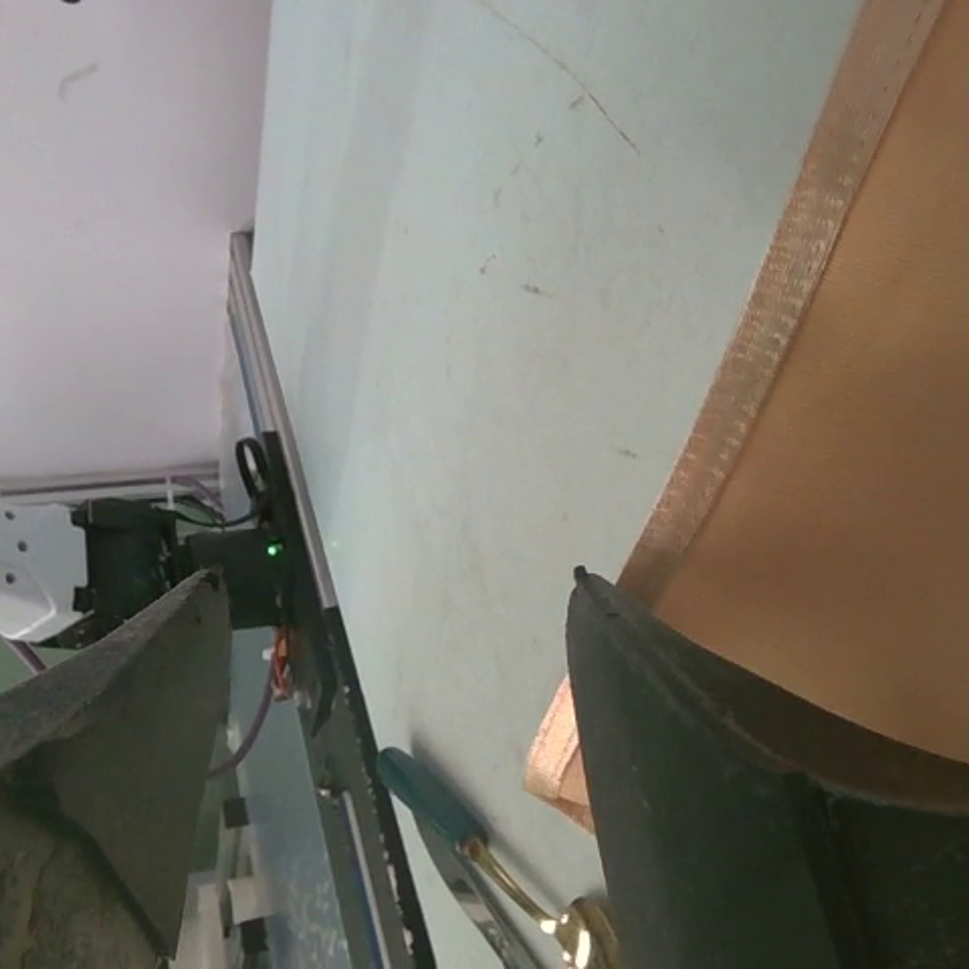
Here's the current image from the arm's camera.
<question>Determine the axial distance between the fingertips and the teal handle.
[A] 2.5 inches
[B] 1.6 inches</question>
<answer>B</answer>
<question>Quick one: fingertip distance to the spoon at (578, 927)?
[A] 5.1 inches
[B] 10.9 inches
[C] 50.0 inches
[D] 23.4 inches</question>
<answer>A</answer>
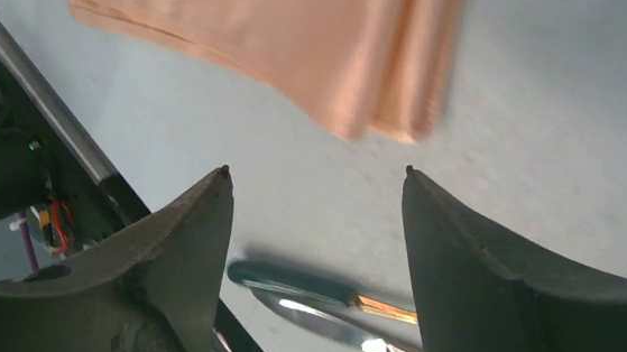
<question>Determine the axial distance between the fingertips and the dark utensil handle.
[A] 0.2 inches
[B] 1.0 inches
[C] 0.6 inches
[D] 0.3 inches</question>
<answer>B</answer>
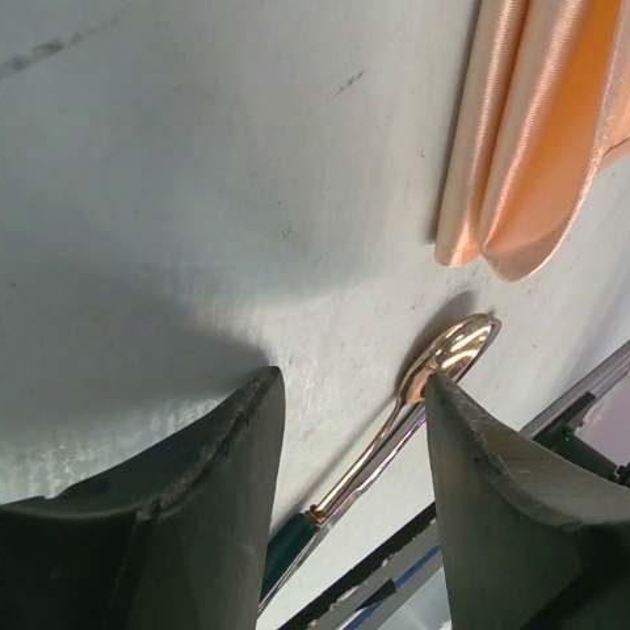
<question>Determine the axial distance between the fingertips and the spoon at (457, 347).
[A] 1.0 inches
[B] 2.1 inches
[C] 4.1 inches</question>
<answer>B</answer>
